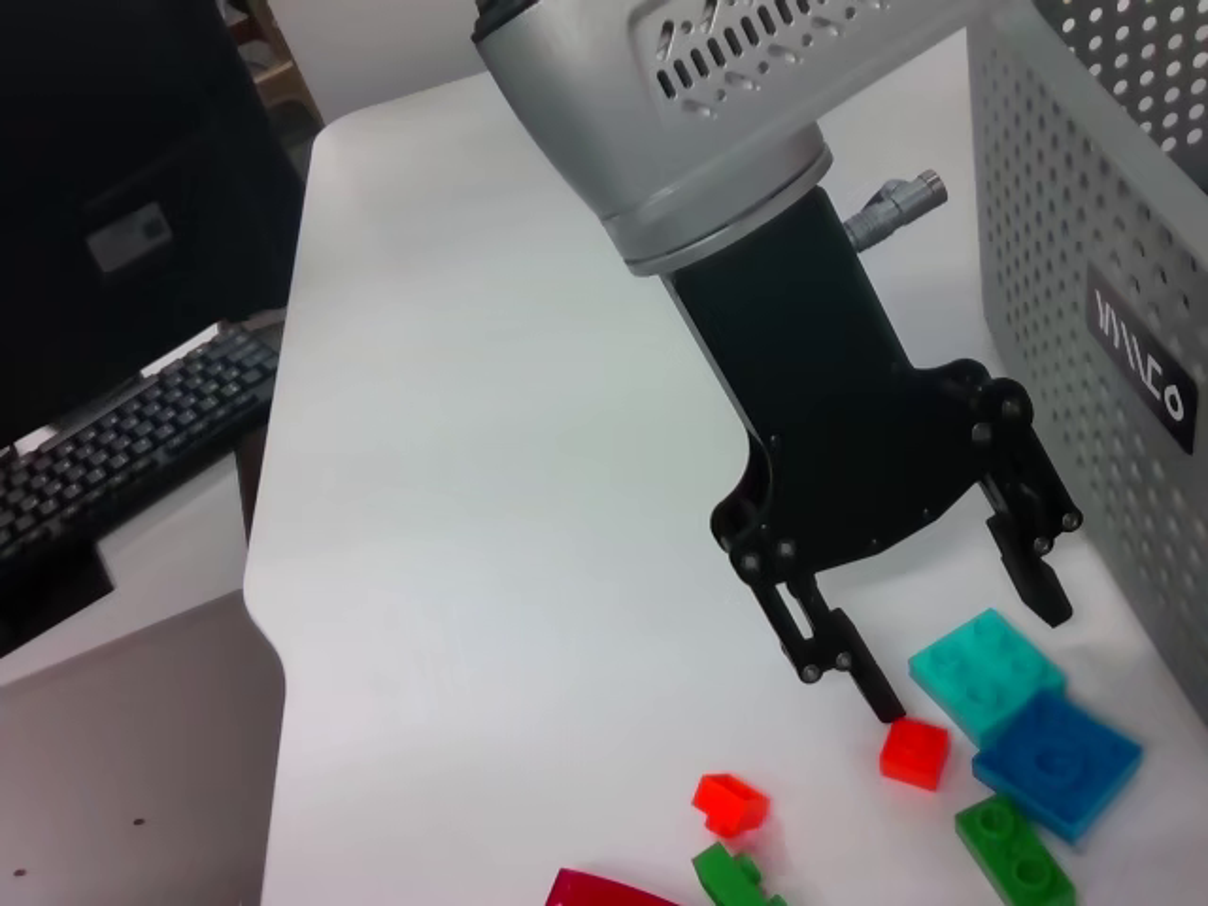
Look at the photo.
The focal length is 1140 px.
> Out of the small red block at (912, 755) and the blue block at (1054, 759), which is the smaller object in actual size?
The small red block.
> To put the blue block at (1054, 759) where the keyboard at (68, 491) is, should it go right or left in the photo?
Left.
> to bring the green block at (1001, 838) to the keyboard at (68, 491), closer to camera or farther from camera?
Farther.
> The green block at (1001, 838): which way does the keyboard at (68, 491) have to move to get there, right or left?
Right.
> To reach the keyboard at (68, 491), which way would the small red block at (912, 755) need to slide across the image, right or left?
Left.
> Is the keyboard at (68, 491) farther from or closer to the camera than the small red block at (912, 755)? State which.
Farther.
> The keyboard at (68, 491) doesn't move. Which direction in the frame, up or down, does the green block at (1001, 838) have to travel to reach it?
Up.
